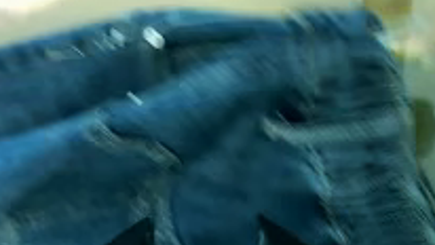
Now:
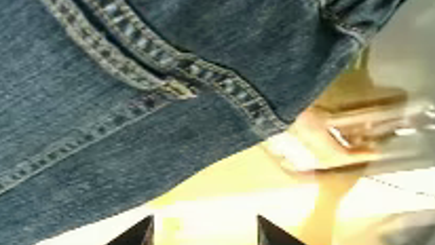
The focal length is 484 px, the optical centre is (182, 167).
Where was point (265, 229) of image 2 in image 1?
on the gripper
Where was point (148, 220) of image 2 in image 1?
on the gripper
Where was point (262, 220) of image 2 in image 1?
on the gripper
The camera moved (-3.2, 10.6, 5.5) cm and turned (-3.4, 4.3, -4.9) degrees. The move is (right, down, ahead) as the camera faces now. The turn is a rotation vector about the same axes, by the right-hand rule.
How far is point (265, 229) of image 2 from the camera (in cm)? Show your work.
In image 1: it moves with the camera, so can't triangulate
Depth ≈ 15.4 cm
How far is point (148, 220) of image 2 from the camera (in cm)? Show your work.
In image 1: it moves with the camera, so can't triangulate
Depth ≈ 16.1 cm
